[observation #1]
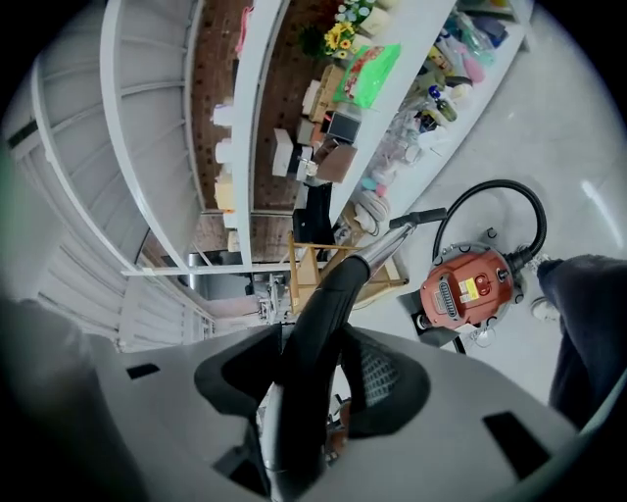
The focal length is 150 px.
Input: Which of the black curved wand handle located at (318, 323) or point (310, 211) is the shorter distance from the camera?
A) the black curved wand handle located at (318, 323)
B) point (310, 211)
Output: A
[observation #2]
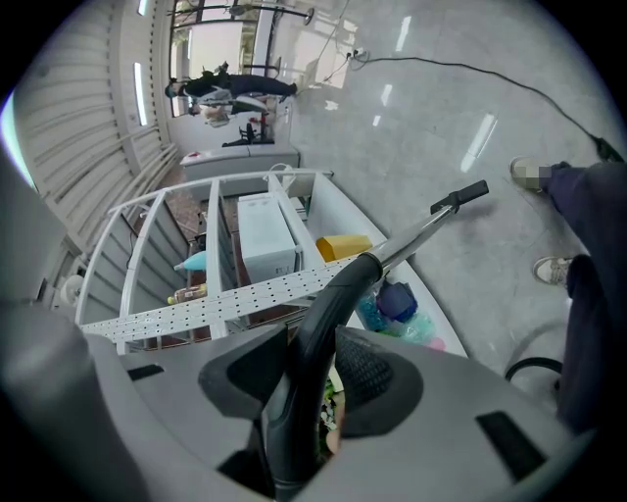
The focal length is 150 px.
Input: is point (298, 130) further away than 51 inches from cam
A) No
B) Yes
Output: B
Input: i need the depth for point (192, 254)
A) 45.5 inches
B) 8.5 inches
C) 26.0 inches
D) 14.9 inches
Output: A
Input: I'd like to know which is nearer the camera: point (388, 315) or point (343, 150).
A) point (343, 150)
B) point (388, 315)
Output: B
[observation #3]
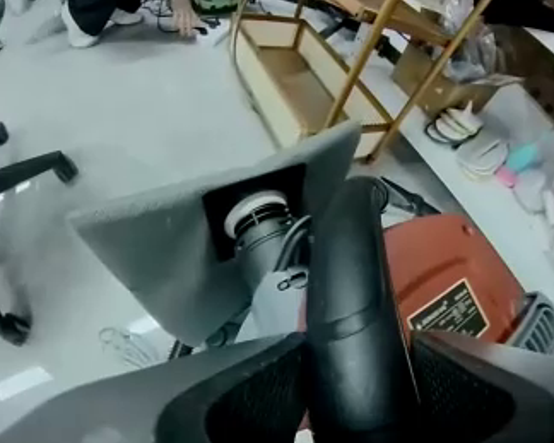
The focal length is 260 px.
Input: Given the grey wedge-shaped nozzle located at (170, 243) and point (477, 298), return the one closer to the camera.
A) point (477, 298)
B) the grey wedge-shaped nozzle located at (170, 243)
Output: A
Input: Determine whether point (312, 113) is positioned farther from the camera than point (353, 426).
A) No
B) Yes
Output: B
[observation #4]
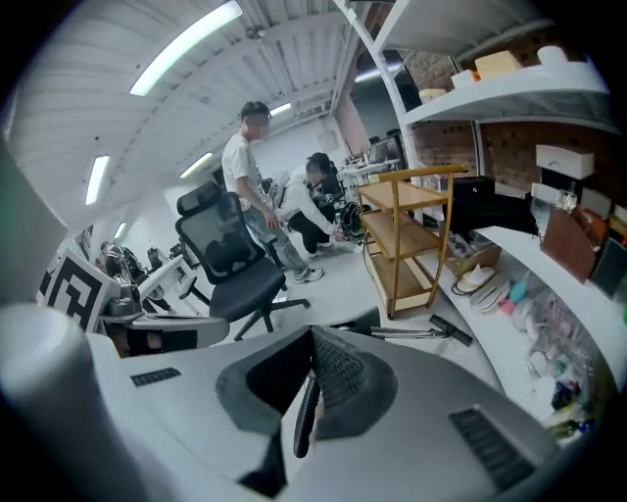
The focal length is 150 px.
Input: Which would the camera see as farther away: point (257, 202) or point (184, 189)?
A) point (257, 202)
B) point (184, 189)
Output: B
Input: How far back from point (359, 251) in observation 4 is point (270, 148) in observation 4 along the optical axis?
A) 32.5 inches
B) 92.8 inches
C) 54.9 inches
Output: B
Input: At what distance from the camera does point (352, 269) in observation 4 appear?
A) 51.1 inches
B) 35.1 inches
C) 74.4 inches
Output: A
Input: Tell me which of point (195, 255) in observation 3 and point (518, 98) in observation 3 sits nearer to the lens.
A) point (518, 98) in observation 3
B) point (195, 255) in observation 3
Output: B
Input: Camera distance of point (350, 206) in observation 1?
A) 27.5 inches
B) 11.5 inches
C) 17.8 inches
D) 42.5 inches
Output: D
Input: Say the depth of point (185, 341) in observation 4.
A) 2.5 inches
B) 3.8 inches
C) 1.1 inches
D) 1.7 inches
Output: B
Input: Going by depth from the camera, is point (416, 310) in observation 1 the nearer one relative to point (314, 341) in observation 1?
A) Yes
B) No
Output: B
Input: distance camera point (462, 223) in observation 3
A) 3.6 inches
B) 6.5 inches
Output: B
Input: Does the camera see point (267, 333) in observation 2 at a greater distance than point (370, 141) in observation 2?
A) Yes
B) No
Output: B
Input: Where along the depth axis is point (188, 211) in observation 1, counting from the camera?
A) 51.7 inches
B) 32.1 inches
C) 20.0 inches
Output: B
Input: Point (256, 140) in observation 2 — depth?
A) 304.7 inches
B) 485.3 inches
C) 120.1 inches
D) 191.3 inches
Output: C
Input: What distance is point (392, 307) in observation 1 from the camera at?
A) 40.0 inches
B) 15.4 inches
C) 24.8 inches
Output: A
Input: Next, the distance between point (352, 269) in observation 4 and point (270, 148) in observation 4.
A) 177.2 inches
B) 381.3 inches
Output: A
